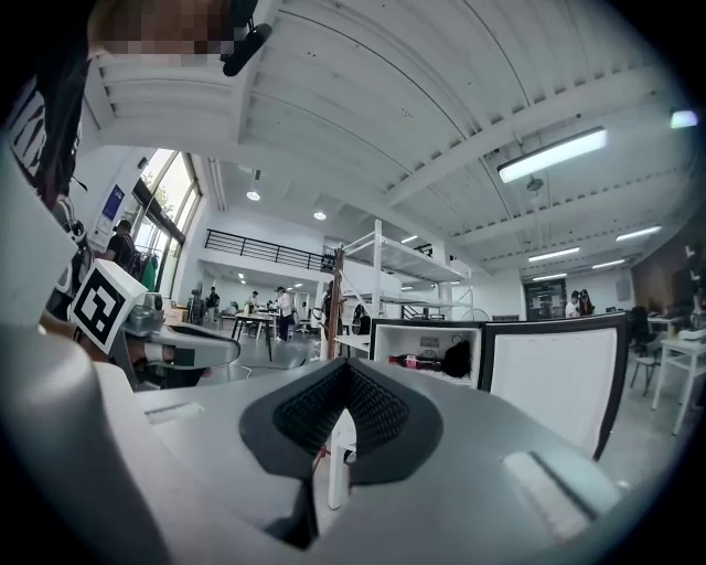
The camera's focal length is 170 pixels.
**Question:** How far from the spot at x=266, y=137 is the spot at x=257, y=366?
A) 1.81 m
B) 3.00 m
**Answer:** B

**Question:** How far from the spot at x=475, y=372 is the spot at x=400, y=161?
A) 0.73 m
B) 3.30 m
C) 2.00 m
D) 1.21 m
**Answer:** C

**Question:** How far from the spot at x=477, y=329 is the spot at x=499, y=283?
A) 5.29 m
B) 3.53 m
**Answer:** A

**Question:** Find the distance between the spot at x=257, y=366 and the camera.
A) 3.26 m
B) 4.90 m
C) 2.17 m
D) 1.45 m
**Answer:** C

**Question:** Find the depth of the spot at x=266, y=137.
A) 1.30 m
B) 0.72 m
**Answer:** A

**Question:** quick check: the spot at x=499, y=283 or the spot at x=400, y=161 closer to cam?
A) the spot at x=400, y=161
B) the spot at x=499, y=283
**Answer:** A

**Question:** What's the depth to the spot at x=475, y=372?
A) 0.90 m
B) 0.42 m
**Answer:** B

